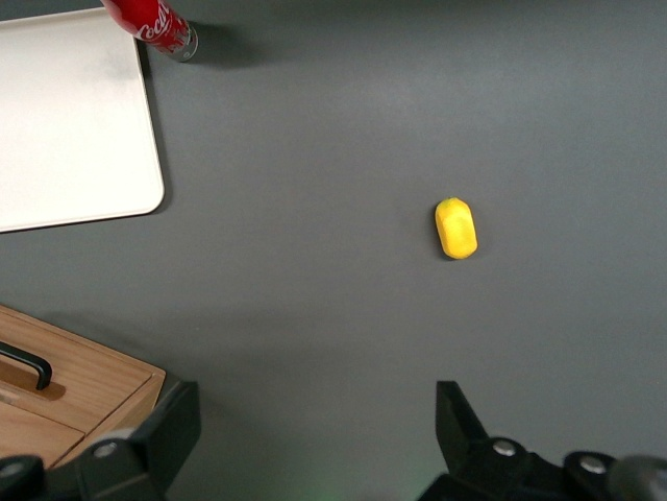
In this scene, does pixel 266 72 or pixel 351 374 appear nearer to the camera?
pixel 266 72

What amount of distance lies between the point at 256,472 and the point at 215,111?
544 mm

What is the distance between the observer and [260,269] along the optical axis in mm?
572

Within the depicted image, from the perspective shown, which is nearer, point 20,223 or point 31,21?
point 31,21

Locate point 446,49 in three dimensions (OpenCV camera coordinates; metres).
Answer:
(0.141, -0.263, 0.521)

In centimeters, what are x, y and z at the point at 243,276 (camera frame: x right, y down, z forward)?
(-13.6, 3.6, 57.4)

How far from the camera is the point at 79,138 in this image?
0.55 metres

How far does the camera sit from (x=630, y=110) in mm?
531

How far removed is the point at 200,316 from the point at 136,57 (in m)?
0.36

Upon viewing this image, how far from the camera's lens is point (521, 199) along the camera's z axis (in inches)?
21.72

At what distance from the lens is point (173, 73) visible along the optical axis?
0.53 meters

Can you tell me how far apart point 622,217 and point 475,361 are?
0.945ft

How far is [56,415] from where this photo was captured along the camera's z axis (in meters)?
0.46

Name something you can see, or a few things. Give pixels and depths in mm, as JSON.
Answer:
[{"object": "cabinet", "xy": [63, 401], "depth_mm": 476}, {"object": "tray", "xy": [73, 125], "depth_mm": 544}, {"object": "bottle", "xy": [151, 23], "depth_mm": 414}, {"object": "lemon", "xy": [458, 229], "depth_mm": 514}]

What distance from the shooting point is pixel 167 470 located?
0.377 ft

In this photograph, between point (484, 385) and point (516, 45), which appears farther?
point (484, 385)

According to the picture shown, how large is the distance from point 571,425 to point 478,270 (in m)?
0.29

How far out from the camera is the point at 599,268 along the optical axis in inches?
22.33
